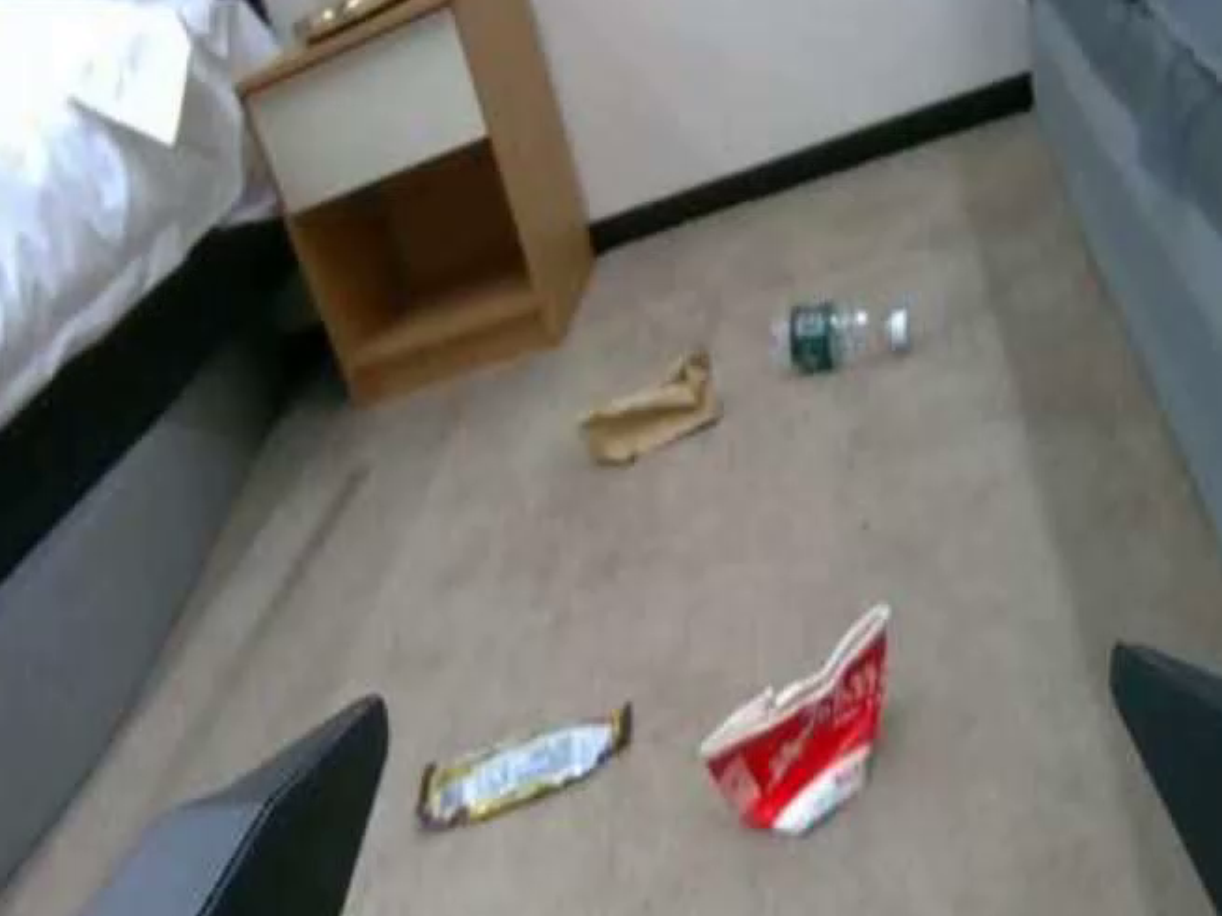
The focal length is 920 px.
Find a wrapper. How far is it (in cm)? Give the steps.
Pixel: (519, 767)
Edges: (417, 805), (627, 739)
Span in pixels = sqrt((627 - 417)^2 + (805 - 739)^2) = 220 px
Physical span: about 20.5 cm
Distance = focal length * physical span / span in pixels = 920 * 20.5 / 220 = 85.7 cm
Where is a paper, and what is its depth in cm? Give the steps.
Pixel: (652, 413)
Edges: (586, 446), (711, 383)
Span in pixels = sqrt((711 - 586)^2 + (446 - 383)^2) = 140 px
Physical span: about 17.1 cm
Distance = focal length * physical span / span in pixels = 920 * 17.1 / 140 = 112.4 cm
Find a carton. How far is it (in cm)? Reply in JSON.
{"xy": [806, 741], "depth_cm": 69.9}
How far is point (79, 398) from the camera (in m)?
1.16
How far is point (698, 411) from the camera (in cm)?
117.6
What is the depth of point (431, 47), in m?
1.34
